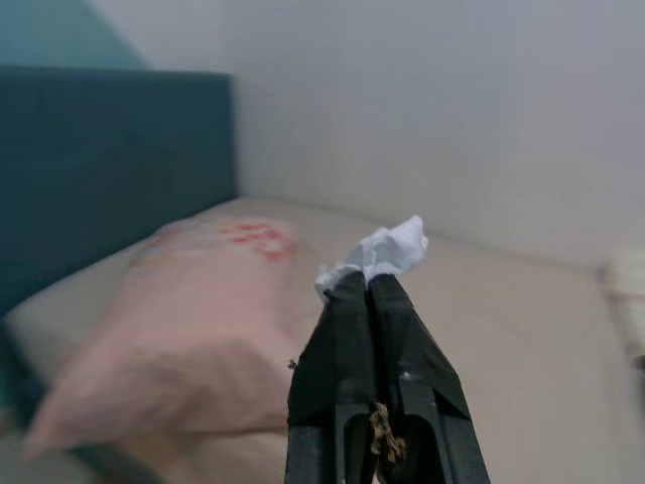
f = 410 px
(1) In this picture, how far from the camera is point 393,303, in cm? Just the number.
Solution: 9
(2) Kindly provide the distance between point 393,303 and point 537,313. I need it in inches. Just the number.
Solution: 36
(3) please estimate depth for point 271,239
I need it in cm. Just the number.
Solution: 88
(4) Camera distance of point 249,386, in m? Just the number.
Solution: 0.55
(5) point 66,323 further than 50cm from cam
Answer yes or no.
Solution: Yes
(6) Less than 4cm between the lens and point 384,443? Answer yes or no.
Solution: No
